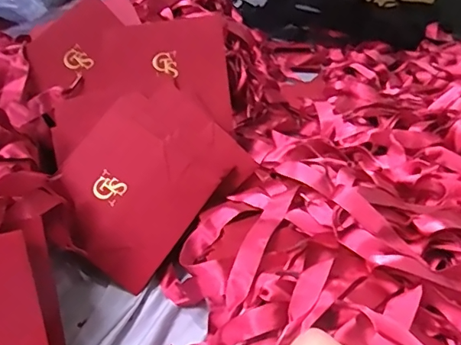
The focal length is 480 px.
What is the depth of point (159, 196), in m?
0.47
